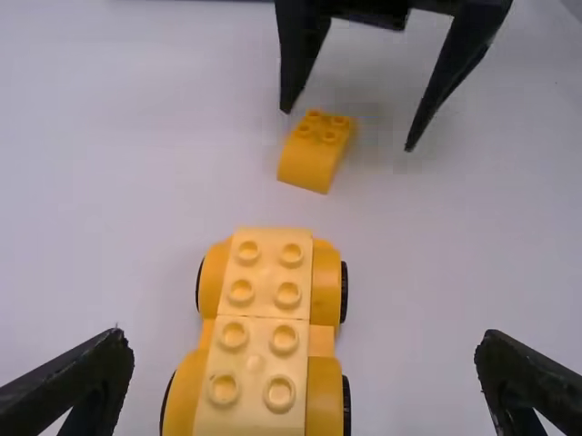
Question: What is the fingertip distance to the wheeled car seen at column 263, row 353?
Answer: 2.2 centimeters

